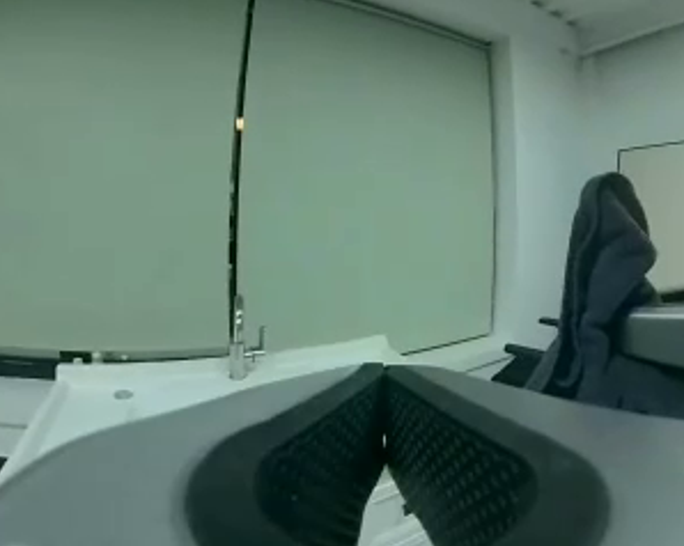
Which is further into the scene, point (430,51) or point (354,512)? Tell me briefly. point (430,51)
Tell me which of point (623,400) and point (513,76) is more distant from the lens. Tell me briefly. Farther: point (513,76)
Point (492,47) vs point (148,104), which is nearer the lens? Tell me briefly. That would be point (148,104).
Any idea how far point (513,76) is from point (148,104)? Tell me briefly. Best guess: 7.2 feet.
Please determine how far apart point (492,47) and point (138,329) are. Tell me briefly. That's roughly 9.1 feet.
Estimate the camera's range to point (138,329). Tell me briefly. Close to 5.0 feet.
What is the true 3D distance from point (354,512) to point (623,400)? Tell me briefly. Approximately 0.5 feet.
